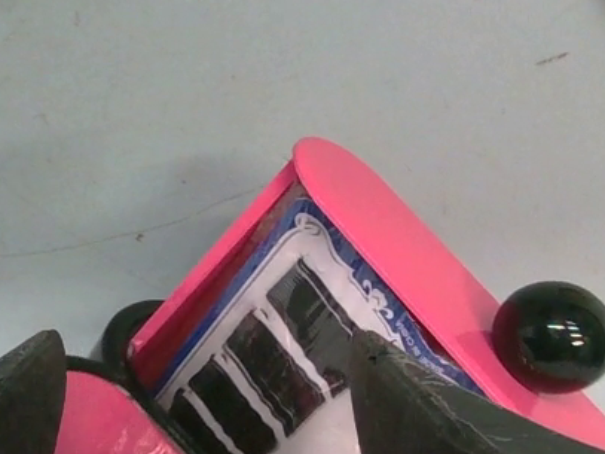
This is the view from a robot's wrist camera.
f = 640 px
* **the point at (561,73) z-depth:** 9.9 in
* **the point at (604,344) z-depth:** 6.9 in
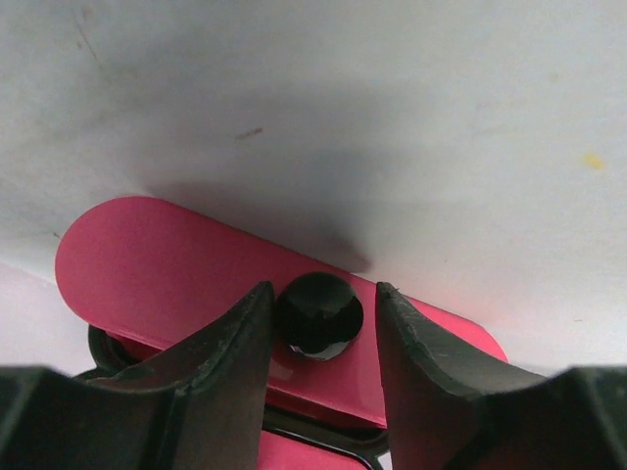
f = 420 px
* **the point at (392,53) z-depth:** 2.7 in
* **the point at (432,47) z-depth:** 2.6 in
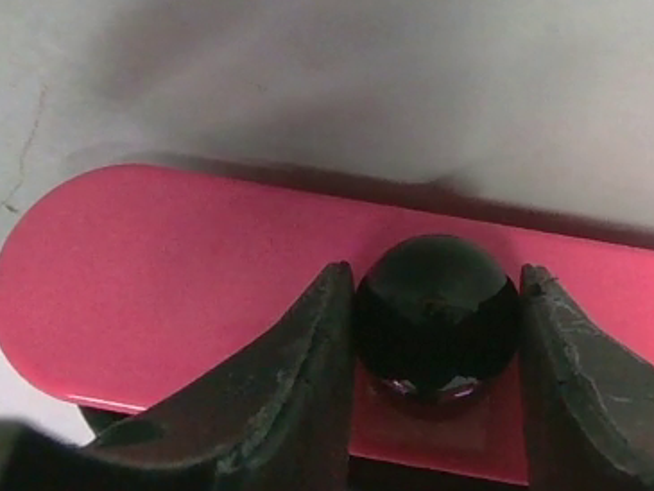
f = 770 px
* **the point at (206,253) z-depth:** 6.4 in
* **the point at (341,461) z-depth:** 4.7 in
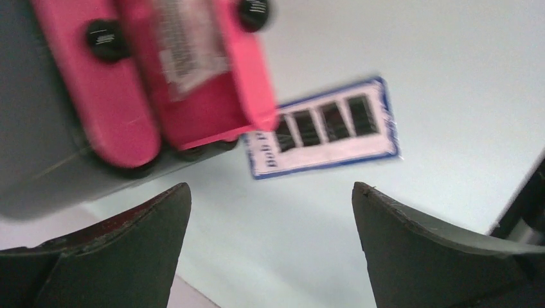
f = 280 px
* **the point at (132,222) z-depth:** 3.5 in
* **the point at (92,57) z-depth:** 7.7 in
